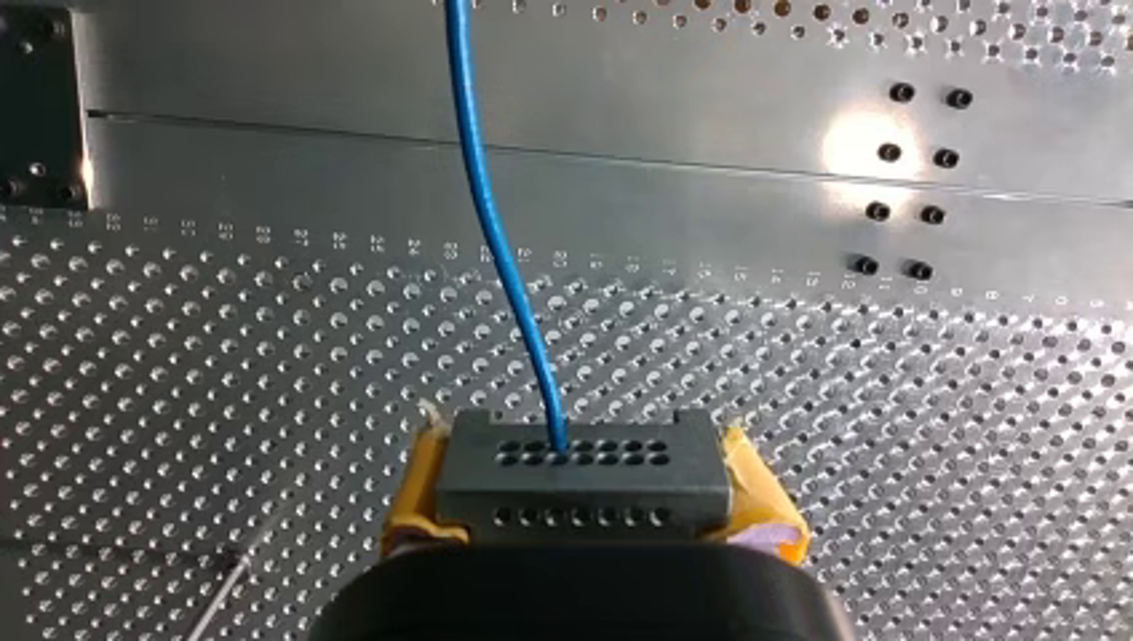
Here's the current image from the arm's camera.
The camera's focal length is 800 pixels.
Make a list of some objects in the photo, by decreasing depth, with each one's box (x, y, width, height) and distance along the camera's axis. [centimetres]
black screw: [0, 179, 27, 21]; 41.9 cm
black screw: [946, 88, 27, 22]; 41.3 cm
black metal plate: [0, 5, 88, 206]; 41.2 cm
black screw: [29, 19, 40, 24]; 39.6 cm

